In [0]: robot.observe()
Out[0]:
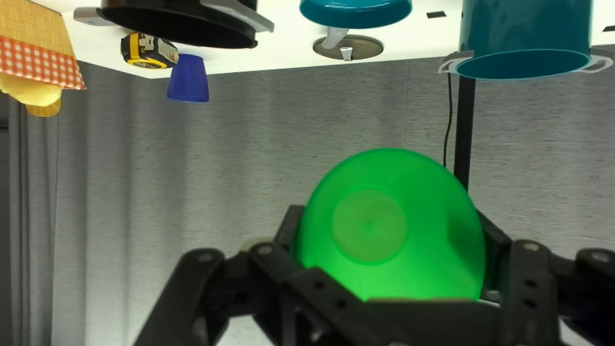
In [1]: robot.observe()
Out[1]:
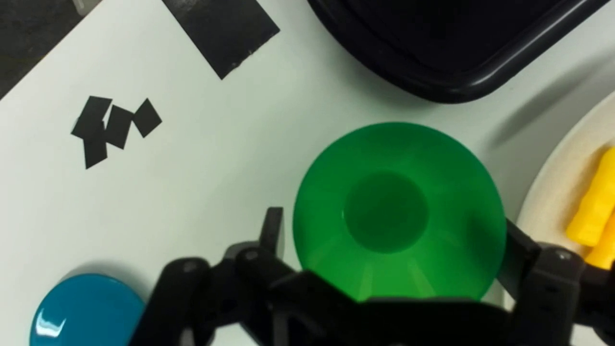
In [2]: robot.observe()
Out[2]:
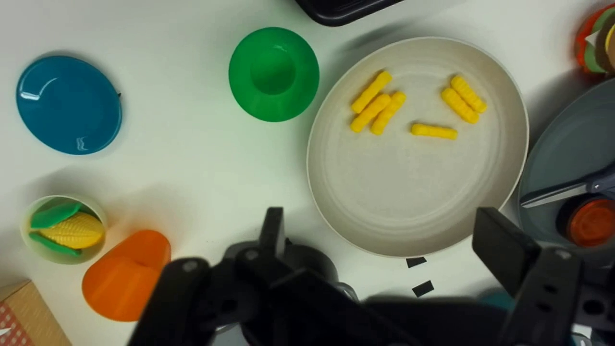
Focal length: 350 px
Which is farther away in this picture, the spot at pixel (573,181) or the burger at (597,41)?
spot at pixel (573,181)
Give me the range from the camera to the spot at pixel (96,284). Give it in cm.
34.7
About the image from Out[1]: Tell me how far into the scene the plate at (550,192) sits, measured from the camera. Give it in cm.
17.2
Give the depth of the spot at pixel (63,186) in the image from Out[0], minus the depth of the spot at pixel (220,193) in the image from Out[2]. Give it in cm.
81.2
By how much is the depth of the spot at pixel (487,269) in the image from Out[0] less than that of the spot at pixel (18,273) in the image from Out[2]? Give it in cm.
28.4
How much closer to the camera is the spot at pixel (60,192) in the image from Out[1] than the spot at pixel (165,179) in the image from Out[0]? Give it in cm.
84.7
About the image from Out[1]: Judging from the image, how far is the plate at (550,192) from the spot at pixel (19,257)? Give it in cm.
33.8
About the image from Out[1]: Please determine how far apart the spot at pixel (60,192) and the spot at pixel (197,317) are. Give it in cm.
21.0
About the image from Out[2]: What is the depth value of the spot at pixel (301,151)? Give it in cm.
40.5
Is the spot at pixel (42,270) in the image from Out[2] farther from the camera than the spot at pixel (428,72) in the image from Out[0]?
No.
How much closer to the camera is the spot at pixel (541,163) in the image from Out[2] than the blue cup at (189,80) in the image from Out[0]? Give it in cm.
13.5
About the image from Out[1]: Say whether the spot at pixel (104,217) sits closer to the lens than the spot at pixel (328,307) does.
No.
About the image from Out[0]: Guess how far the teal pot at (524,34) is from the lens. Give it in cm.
29.1
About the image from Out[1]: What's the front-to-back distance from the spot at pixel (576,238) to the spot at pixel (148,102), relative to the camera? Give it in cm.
6.2
